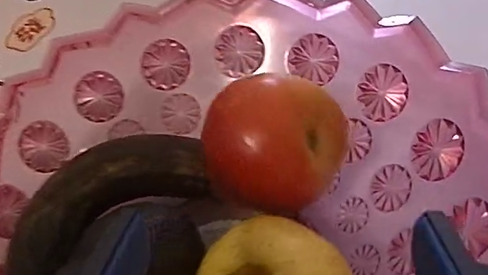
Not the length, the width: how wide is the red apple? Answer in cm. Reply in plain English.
Around 6.6 cm across.

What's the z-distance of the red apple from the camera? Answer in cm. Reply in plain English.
I'd estimate 20.1 cm.

